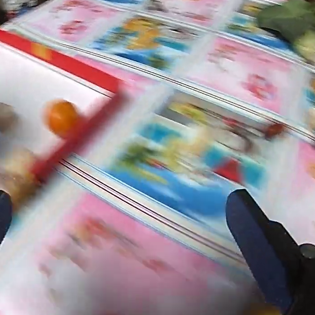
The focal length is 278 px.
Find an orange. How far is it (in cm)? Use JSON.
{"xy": [61, 115], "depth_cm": 22.7}
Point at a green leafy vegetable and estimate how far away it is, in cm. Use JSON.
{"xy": [299, 23], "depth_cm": 30.5}
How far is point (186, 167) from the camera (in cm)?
21.3
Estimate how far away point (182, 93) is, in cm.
27.7
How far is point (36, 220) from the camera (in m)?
0.186
